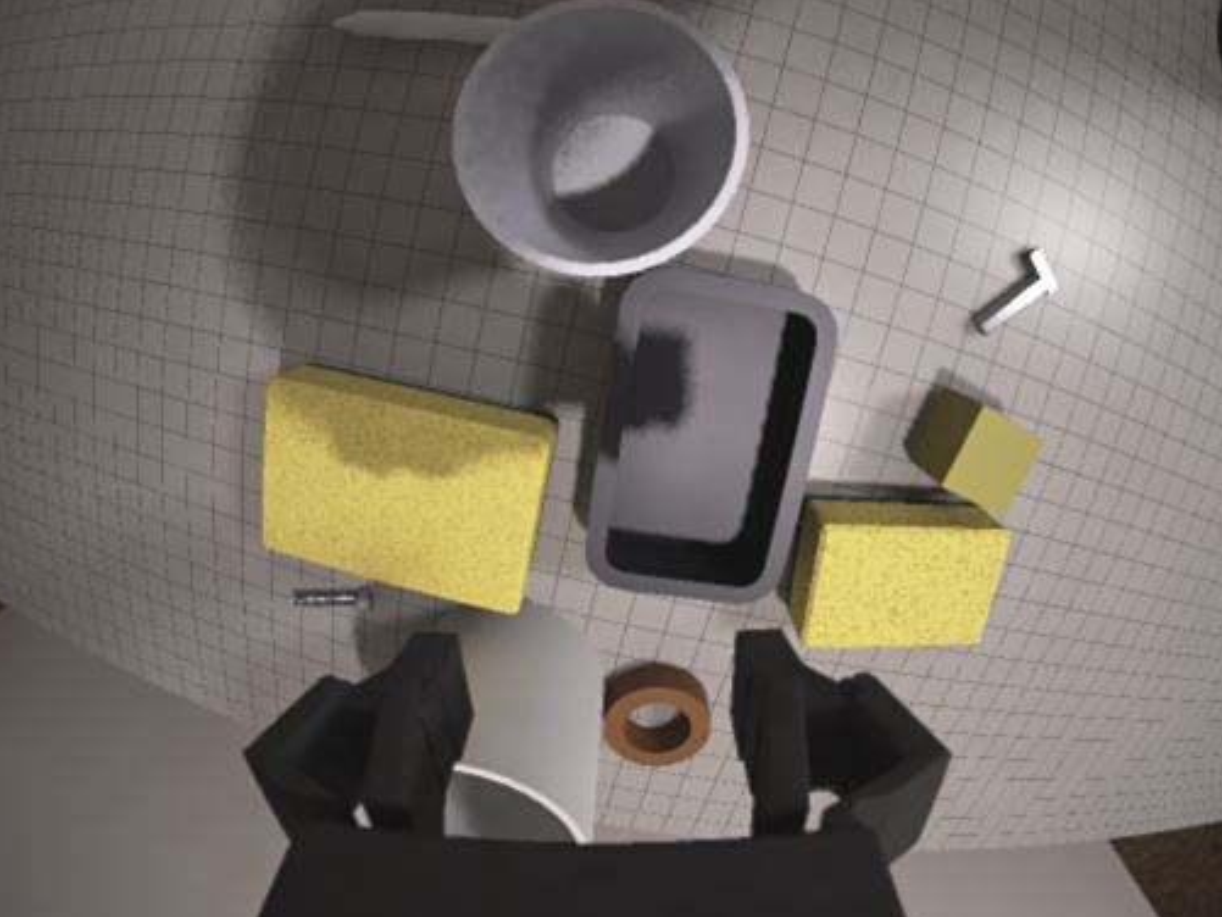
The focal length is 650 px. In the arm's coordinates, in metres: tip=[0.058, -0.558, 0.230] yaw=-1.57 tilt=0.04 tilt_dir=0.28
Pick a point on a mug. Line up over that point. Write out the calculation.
Mug: at (525, 727)
Going straight down, the gripper lands at: (618, 474)
Error right in the picture ≈ -0.033 m
Error up in the picture ≈ -0.066 m
Picture right, in the arm's axes = (cos(yaw), sin(yaw)) = (cos(-1.57), sin(-1.57)) = (0.001, -1.000)
Picture up, in the arm's axes = (-sin(yaw), cos(yaw)) = (1.000, 0.001)
Move = error right * picture right + error up * picture up = -0.033 * (0.001, -1.000) + (-0.066) * (1.000, 0.001) = (-0.066, 0.033) m
New position = tip + move = (0.058, -0.558) + (-0.066, 0.033) = (-0.008, -0.525) m
Distance to move = sqrt((-0.066)^2 + 0.033^2) = 0.074 m
Already lined up (within 0.02 m)? 0.074 >= 0.02, so no
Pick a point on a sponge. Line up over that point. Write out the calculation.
Sponge: at (406, 484)
Going straight down, the gripper lands at: (618, 474)
Error right in the picture ≈ -0.078 m
Error up in the picture ≈ 0.009 m
Picture right, in the arm's axes = (cos(yaw), sin(yaw)) = (cos(-1.57), sin(-1.57)) = (0.001, -1.000)
Picture up, in the arm's axes = (-sin(yaw), cos(yaw)) = (1.000, 0.001)
Move = error right * picture right + error up * picture up = -0.078 * (0.001, -1.000) + 0.009 * (1.000, 0.001) = (0.009, 0.078) m
New position = tip + move = (0.058, -0.558) + (0.009, 0.078) = (0.067, -0.480) m
Distance to move = sqrt(0.009^2 + 0.078^2) = 0.079 m
Already lined up (within 0.02 m)? 0.079 >= 0.02, so no
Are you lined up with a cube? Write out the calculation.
Cube: at (976, 452)
Going straight down, the gripper lands at: (618, 474)
Error right in the picture ≈ 0.138 m
Error up in the picture ≈ 0.017 m
Picture right, in the arm's axes = (cos(yaw), sin(yaw)) = (cos(-1.57), sin(-1.57)) = (0.001, -1.000)
Picture up, in the arm's axes = (-sin(yaw), cos(yaw)) = (1.000, 0.001)
Move = error right * picture right + error up * picture up = 0.138 * (0.001, -1.000) + 0.017 * (1.000, 0.001) = (0.017, -0.138) m
New position = tip + move = (0.058, -0.558) + (0.017, -0.138) = (0.075, -0.696) m
Distance to move = sqrt(0.017^2 + (-0.138)^2) = 0.139 m
Lined up (within 0.02 m)? 0.139 >= 0.02, so no
